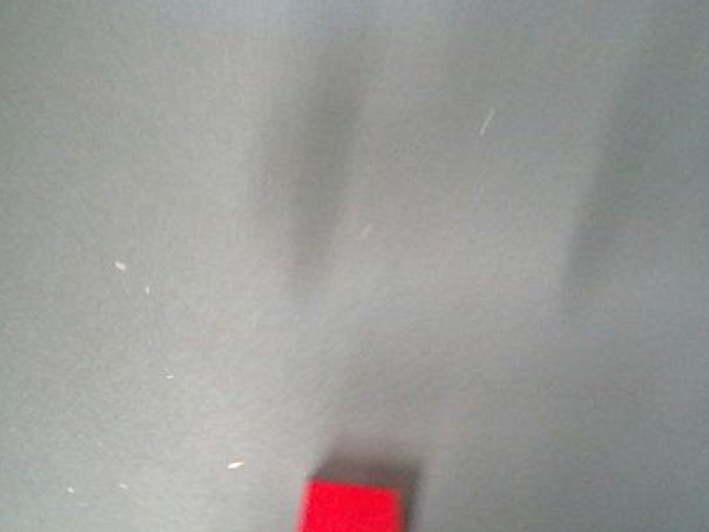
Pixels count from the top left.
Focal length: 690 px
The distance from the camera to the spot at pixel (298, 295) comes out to 0.249 m.
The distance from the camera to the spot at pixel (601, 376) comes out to 0.252 m.
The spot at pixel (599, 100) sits 0.234 m from the camera.
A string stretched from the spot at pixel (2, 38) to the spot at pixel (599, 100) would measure 0.200 m.
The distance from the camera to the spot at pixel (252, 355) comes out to 0.254 m.
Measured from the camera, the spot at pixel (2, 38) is 0.233 m away.
